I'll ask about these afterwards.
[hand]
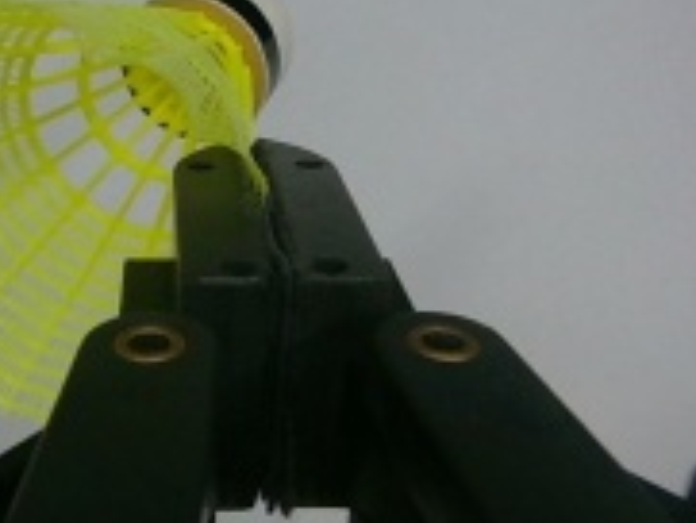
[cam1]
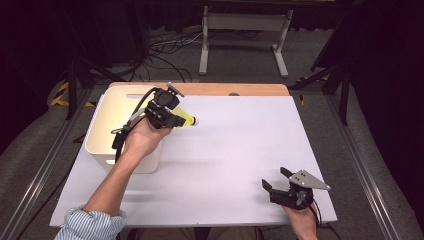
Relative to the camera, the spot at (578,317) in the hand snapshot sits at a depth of 30.9 cm.
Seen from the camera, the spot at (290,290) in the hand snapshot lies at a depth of 8.9 cm.
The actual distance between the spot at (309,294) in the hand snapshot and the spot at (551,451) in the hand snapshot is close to 2.9 cm.
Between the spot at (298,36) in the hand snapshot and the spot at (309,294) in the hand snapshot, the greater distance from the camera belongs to the spot at (298,36) in the hand snapshot.
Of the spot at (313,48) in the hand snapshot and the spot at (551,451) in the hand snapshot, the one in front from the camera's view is the spot at (551,451) in the hand snapshot.
